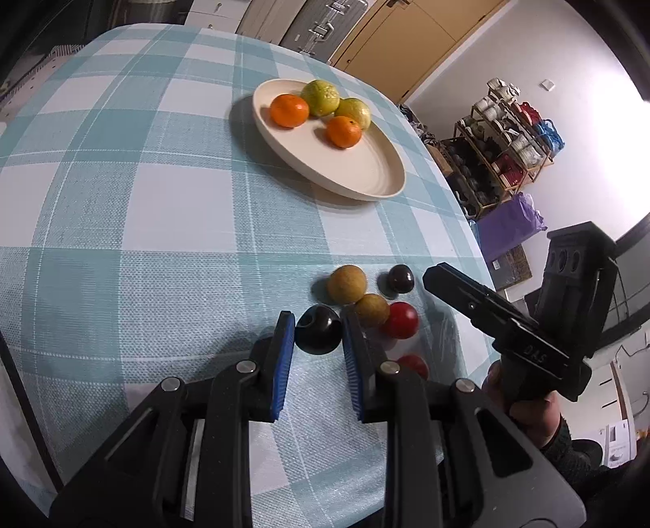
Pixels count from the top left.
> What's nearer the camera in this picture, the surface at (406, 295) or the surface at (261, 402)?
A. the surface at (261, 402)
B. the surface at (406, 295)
A
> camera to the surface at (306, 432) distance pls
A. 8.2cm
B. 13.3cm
B
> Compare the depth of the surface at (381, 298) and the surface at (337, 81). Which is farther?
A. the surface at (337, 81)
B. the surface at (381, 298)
A
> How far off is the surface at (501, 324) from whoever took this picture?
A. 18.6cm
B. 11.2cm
B
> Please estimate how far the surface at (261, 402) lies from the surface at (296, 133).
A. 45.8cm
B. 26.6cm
B
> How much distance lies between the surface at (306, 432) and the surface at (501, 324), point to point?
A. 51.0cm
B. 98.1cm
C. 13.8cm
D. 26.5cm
C
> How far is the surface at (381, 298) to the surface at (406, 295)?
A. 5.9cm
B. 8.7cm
A
